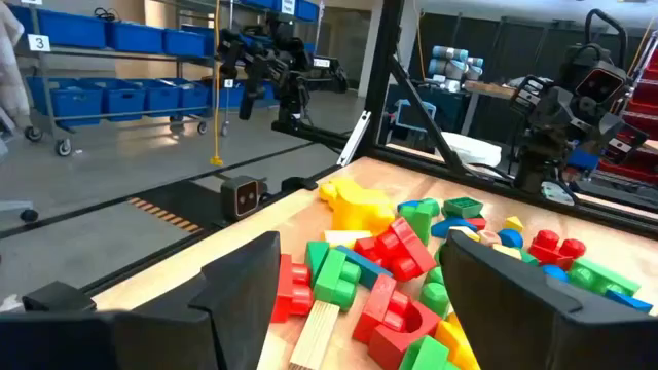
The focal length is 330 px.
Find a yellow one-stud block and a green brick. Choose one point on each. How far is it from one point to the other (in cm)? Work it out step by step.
Yellow one-stud block: pixel (512, 222), depth ≈ 51.0 cm
Green brick: pixel (463, 207), depth ≈ 49.7 cm
Difference across the image ≈ 8.6 cm
Depth difference = 51.0 − 49.7 = 1.3 cm
Distance = √(difference across the image² + depth difference²) = √(8.6² + 1.3²) = 8.7 cm
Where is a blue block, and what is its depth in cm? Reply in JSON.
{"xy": [371, 270], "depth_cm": 34.6}
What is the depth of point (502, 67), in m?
3.867
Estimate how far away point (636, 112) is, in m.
3.015
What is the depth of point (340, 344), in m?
0.285
